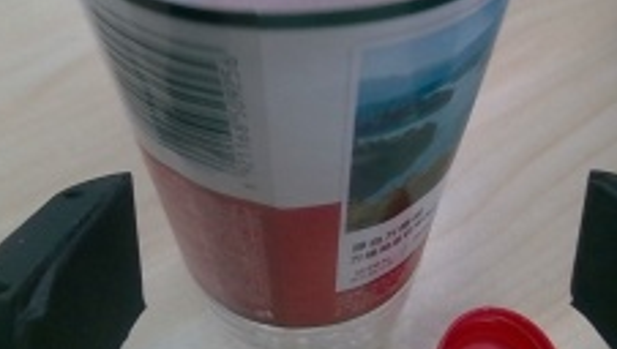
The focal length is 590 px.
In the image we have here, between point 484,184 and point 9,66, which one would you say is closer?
point 484,184

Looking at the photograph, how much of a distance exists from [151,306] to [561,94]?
6.47 inches

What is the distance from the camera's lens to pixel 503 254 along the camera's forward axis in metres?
0.186

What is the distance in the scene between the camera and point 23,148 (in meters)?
0.206

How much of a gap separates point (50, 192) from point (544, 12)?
20.5cm

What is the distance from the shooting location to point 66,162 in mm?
202

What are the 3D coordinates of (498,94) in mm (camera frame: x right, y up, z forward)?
(71, 30, 222)

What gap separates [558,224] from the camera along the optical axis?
0.193 metres

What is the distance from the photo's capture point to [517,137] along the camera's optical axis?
0.693 ft

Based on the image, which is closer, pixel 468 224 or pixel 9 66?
pixel 468 224

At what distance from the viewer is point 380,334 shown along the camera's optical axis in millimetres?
172

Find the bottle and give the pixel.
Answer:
(290,88)

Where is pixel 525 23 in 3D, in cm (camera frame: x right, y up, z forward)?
(8.9, 6.2, 24.3)

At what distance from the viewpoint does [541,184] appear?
0.201m

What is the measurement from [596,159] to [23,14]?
0.751 feet

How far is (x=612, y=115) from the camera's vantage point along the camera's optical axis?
0.712ft
